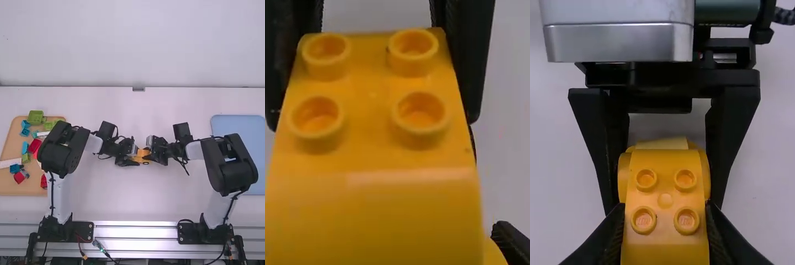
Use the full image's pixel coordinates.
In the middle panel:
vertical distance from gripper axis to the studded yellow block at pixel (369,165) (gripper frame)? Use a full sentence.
The up/down move of the end effector in its own frame that lines it up with the studded yellow block at pixel (369,165) is 4.6 centimetres up.
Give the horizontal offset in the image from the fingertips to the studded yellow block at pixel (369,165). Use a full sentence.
With respect to the gripper tips, the lateral displacement of the studded yellow block at pixel (369,165) is 0.4 centimetres to the left.
